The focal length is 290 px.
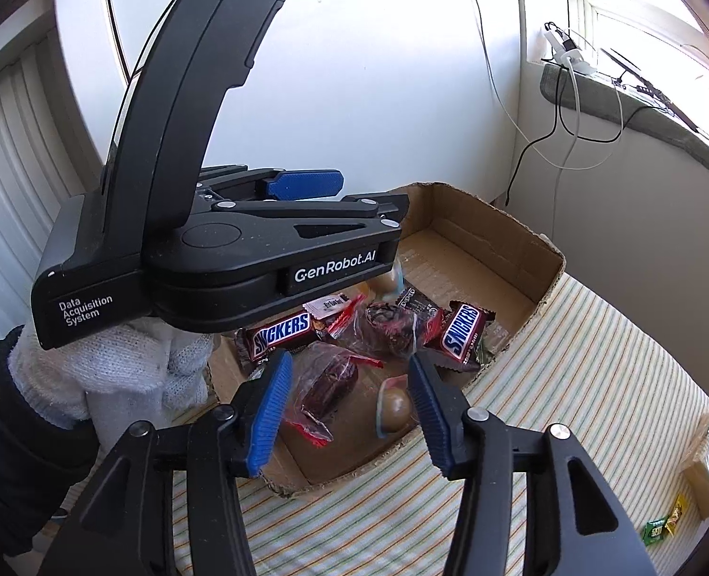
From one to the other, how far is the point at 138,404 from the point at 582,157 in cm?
65.5

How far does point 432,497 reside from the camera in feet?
0.48

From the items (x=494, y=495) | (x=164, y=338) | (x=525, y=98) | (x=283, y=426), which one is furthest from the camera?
(x=525, y=98)

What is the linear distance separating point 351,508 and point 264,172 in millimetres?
213

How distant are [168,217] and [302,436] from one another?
0.17 meters

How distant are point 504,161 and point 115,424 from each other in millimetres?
672

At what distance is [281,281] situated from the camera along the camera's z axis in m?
0.07

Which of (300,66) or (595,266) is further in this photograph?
(595,266)

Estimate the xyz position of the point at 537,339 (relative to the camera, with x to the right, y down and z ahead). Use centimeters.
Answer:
(15.8, 4.4, 21.3)

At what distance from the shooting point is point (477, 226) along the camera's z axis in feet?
0.87

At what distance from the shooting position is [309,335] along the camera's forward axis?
0.22 meters

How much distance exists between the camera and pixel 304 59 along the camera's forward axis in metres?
0.19

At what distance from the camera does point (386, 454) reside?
0.12 metres

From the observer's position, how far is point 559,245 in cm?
50.7

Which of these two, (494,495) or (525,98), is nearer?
(494,495)

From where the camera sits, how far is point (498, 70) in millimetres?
347

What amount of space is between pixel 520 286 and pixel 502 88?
39.1 cm

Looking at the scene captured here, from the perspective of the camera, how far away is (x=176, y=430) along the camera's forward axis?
0.07 metres

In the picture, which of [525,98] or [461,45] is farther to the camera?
[525,98]

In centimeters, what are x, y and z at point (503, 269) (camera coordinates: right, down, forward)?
(14.3, -1.7, 25.5)

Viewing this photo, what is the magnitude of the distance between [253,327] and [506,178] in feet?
1.94

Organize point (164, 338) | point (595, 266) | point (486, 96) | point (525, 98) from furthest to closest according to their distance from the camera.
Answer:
point (595, 266) > point (525, 98) > point (486, 96) > point (164, 338)

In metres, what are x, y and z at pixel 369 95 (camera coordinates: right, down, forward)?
(0.017, -0.199, 0.255)
